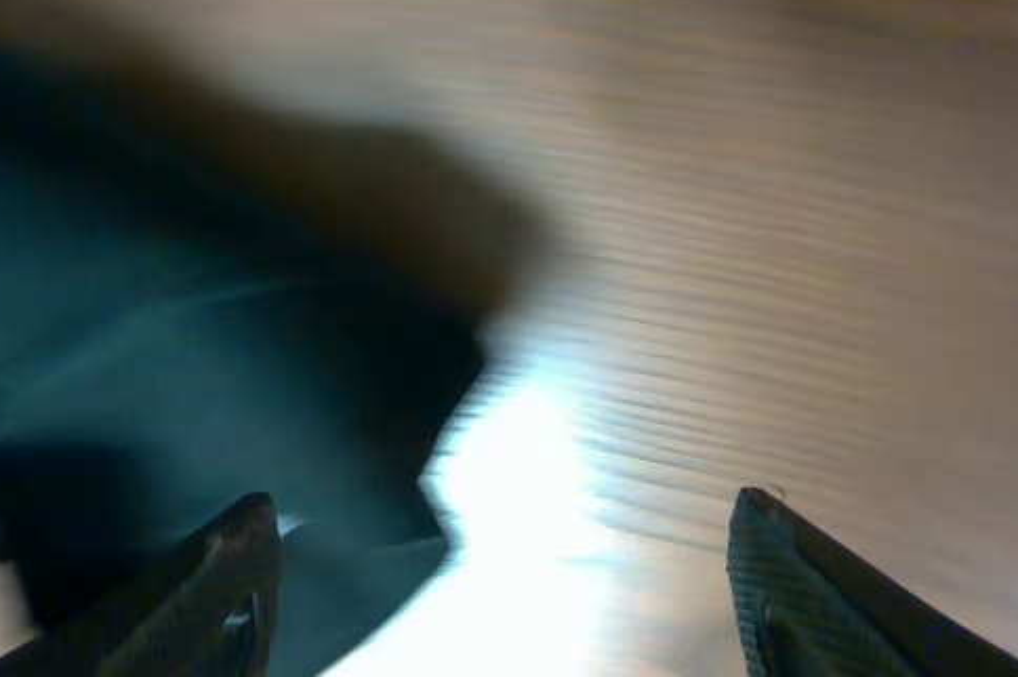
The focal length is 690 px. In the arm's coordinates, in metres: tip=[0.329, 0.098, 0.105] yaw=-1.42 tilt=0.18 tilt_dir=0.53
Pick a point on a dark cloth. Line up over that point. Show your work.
Dark cloth: pixel (123, 358)
Going straight down, the gripper lands at: (526, 309)
Gap right in the picture ≈ -0.107 m
Gap up in the picture ≈ -0.005 m
Picture right, in the arm's axes = (cos(yaw), sin(yaw)) = (cos(-1.42), sin(-1.42)) = (0.150, -0.989)
Picture up, in the arm's axes = (-sin(yaw), cos(yaw)) = (0.989, 0.150)
Move = gap right × picture right + gap up × picture up = -0.107 × (0.150, -0.989) + (-0.005) × (0.989, 0.150) = (-0.021, 0.105) m
New position = tip + move = (0.329, 0.098) + (-0.021, 0.105) = (0.308, 0.203) m
Distance to move = √((-0.021)² + 0.105²) = 0.107 m
Lined up before the move (within 0.02 m)? 0.107 ≥ 0.02, so no
